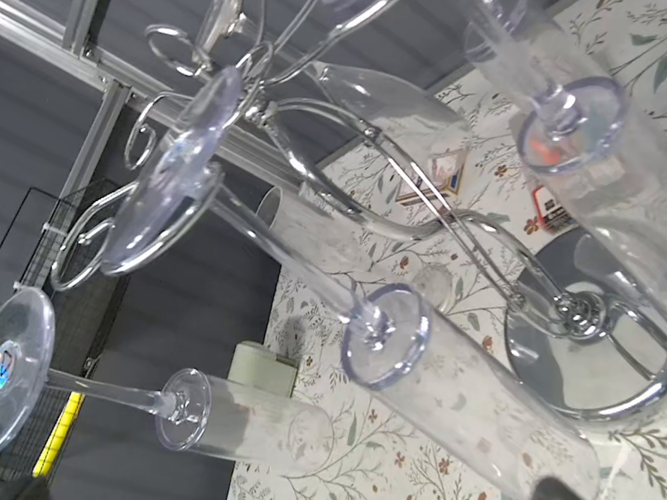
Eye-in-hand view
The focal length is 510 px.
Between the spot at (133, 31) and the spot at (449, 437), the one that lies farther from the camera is the spot at (133, 31).
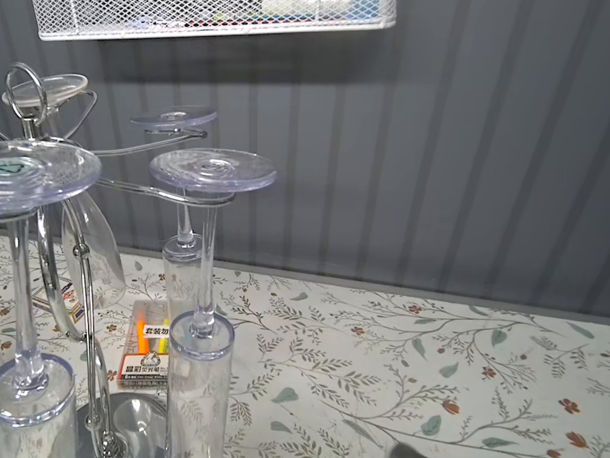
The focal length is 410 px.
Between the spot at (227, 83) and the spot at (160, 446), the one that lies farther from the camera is the spot at (227, 83).
